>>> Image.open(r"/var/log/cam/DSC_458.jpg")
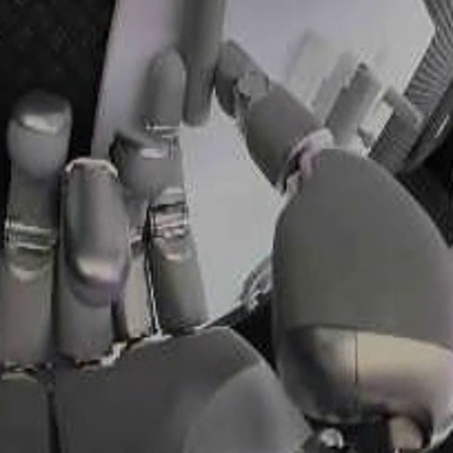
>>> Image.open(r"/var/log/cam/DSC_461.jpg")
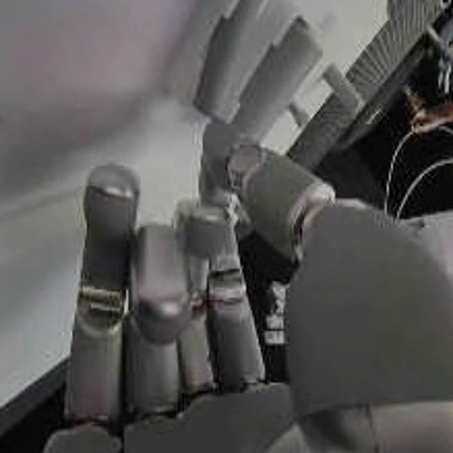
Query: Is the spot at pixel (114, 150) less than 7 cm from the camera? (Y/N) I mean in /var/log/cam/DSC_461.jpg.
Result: N.
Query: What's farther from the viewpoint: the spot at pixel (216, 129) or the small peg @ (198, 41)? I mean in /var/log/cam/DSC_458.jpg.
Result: The spot at pixel (216, 129).
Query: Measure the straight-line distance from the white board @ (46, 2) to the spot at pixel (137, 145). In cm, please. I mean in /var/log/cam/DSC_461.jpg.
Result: 7.8 cm.
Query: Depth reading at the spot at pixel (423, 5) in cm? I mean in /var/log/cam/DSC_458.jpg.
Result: 22.2 cm.
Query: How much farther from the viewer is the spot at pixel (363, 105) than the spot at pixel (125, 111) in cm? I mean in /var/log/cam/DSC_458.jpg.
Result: 6.8 cm.
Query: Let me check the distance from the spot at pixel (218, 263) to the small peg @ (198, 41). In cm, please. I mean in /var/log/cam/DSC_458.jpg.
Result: 18.9 cm.
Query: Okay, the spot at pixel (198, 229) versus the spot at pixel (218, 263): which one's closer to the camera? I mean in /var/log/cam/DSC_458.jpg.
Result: The spot at pixel (198, 229).
